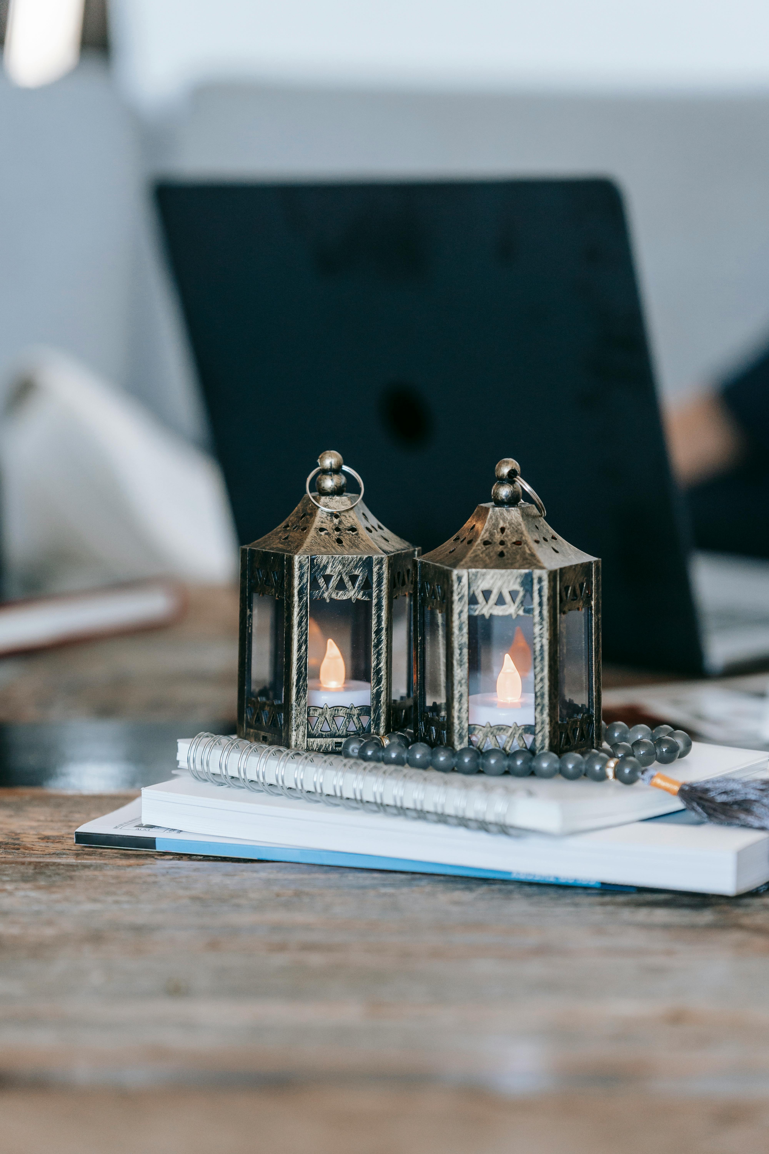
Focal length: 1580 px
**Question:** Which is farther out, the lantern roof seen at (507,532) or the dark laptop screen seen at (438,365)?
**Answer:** The dark laptop screen.

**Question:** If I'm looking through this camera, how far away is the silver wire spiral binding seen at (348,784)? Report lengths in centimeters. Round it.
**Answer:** 65 cm.

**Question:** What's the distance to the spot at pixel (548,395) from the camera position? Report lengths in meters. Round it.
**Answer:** 0.97 m.

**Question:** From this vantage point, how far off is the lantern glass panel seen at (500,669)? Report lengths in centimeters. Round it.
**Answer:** 67 cm.

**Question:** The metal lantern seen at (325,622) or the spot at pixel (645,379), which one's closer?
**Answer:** The metal lantern seen at (325,622).

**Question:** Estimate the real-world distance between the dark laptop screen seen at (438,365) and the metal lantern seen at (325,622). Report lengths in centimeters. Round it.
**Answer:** 34 cm.

